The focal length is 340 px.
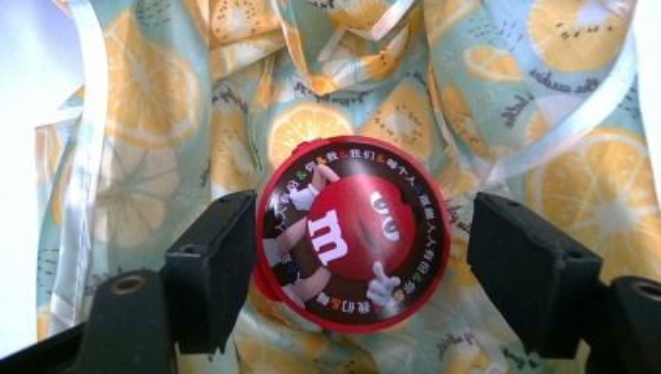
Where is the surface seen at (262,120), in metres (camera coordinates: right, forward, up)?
(-0.037, 0.184, 0.036)

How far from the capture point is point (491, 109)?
0.440 ft

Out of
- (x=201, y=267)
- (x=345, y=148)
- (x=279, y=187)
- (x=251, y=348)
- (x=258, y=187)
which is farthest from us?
(x=258, y=187)

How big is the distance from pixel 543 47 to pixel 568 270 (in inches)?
4.85

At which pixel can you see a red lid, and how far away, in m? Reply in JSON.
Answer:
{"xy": [353, 234], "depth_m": 0.106}

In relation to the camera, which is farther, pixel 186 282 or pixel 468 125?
pixel 468 125

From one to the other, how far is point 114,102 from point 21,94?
0.124 m

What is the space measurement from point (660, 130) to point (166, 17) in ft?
0.626

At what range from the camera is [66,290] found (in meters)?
0.101

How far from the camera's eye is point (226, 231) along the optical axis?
0.073m

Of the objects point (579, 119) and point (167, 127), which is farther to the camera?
point (167, 127)

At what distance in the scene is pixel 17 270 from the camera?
0.551ft

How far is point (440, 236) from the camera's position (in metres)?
0.095

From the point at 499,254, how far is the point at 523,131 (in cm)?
6.5

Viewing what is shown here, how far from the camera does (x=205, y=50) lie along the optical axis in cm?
15.3

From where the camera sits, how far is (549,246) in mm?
68

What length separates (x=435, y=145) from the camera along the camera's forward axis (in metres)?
0.184

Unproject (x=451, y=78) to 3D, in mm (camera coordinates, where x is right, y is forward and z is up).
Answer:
(55, 154, 49)
